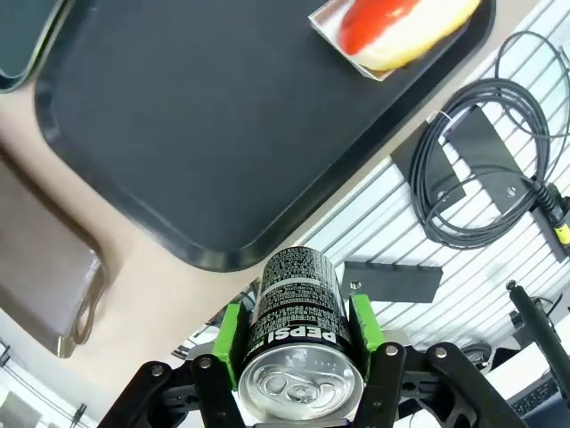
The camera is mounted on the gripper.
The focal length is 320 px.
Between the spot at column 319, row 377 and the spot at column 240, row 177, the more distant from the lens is the spot at column 240, row 177.
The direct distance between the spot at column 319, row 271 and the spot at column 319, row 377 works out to six centimetres.
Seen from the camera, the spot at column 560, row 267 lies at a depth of forty-three centimetres.
